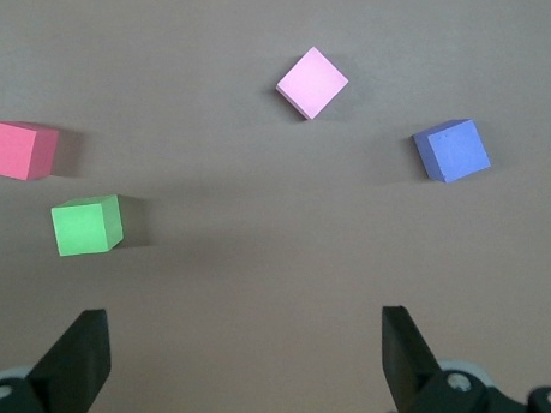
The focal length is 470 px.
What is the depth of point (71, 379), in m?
0.121
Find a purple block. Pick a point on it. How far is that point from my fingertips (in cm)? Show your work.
Where the fingertips would meet: at (247, 313), depth ≈ 16.4 cm
Purple block: at (451, 151), depth ≈ 54.6 cm
Ahead = object depth - fingertip depth = 54.6 - 16.4 = 38.2 cm
Right of the fingertips ≈ 21.6 cm
Down from the fingertips ≈ -5.1 cm
Distance = √(ahead² + right² + down²) = √(38.2² + 21.6² + (-5.1)²) = 44.2 cm
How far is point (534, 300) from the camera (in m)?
0.619
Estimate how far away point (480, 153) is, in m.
0.547
